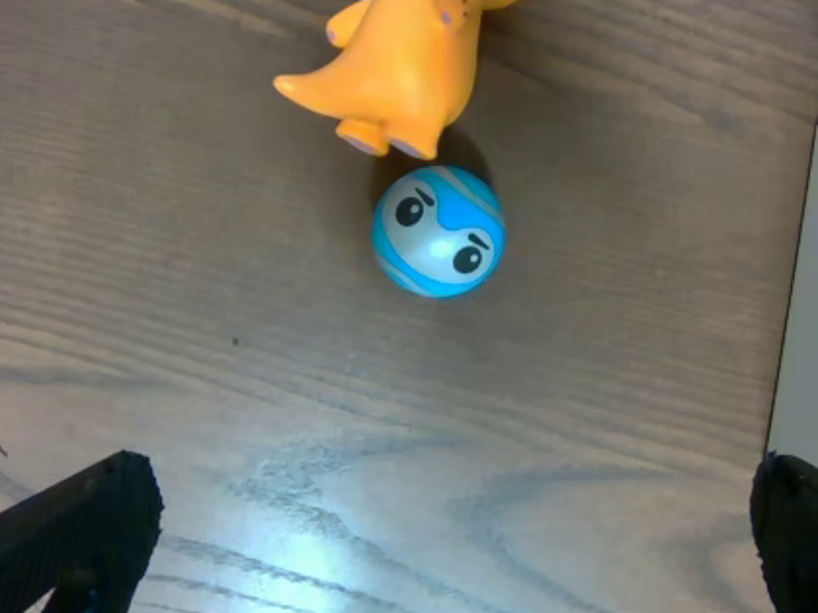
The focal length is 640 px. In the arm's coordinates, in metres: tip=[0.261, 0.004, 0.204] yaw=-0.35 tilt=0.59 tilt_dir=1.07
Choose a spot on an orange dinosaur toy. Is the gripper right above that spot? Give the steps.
Orange dinosaur toy: at (393, 86)
Spot straight below the gripper: (399, 390)
Offset right in the picture ≈ -0.006 m
Offset up in the picture ≈ 0.129 m
Picture right, in the arm's axes = (cos(yaw), sin(yaw)) = (cos(-0.35), sin(-0.35)) = (0.939, -0.343)
Picture up, in the arm's axes = (-sin(yaw), cos(yaw)) = (0.343, 0.939)
Move = offset right × picture right + offset up × picture up = -0.006 × (0.939, -0.343) + 0.129 × (0.343, 0.939) = (0.039, 0.123) m
Goal = tip + move = (0.261, 0.004) + (0.039, 0.123) = (0.300, 0.127) m
Length of the move = √(0.039² + 0.123²) = 0.129 m
Lined up (within 0.02 m)? 0.129 ≥ 0.02, so no
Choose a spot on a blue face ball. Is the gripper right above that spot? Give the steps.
Blue face ball: at (436, 213)
Spot straight below the gripper: (399, 390)
Offset right in the picture ≈ 0.012 m
Offset up in the picture ≈ 0.075 m
Picture right, in the arm's axes = (cos(yaw), sin(yaw)) = (cos(-0.35), sin(-0.35)) = (0.939, -0.343)
Picture up, in the arm's axes = (-sin(yaw), cos(yaw)) = (0.343, 0.939)
Move = offset right × picture right + offset up × picture up = 0.012 × (0.939, -0.343) + 0.075 × (0.343, 0.939) = (0.037, 0.066) m
Goal = tip + move = (0.261, 0.004) + (0.037, 0.066) = (0.298, 0.070) m
Length of the move = √(0.037² + 0.066²) = 0.076 m
Lined up (within 0.02 m)? 0.076 ≥ 0.02, so no
